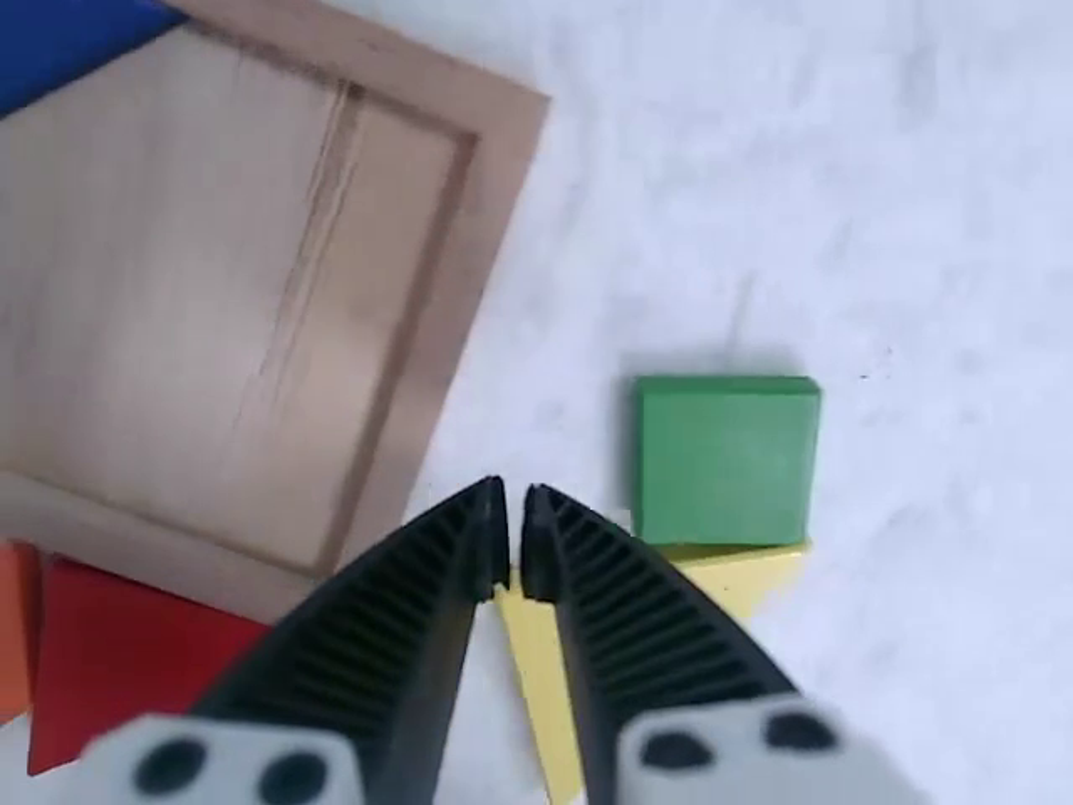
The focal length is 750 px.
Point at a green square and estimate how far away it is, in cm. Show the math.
Pixel: (725, 443)
Edge pixels: (637, 460), (813, 460)
Size in the image = 813 - 637 = 176 px
Real size ≈ 3.5 cm
Distance = focal length * real size / size in the image = 750 * 3.5 / 176 = 14.9 cm
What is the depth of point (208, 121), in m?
0.14
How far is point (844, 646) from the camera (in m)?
0.18
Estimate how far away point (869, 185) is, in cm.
14.2
